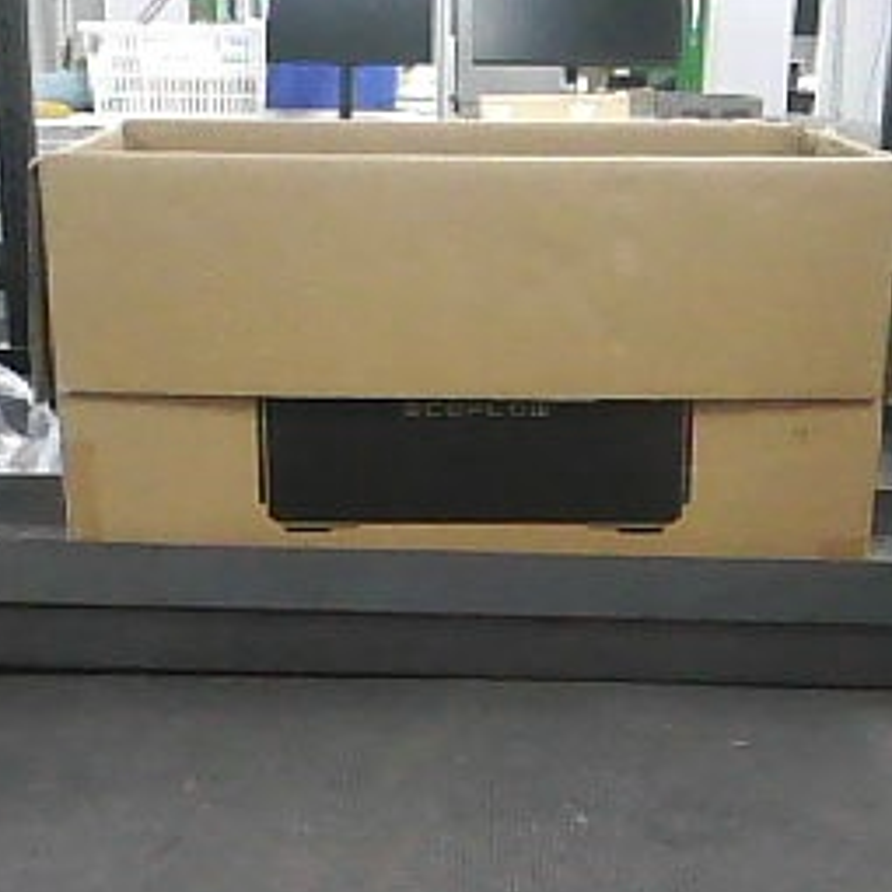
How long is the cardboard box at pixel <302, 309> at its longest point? 17.8 inches
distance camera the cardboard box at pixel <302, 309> 37.1 inches
